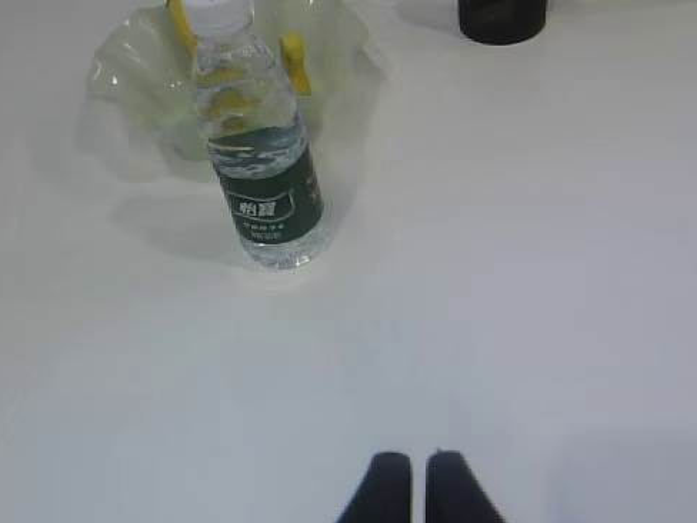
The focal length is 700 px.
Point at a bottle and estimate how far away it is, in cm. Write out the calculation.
Location: (252, 127)
Endpoints: (207, 143), (299, 116)
Apparent size = sqrt((299 - 207)^2 + (143 - 116)^2) = 96 px
Real size: about 5.4 cm
Distance from the camera = focal length * real size / apparent size = 700 * 5.4 / 96 = 39.4 cm
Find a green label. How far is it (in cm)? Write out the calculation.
Location: (277, 207)
Endpoints: (231, 215), (317, 189)
Apparent size = sqrt((317 - 231)^2 + (215 - 189)^2) = 90 px
Real size: about 5.6 cm
Distance from the camera = focal length * real size / apparent size = 700 * 5.6 / 90 = 43.6 cm
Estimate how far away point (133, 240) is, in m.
0.502
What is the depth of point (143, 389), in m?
0.421
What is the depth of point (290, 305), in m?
0.453
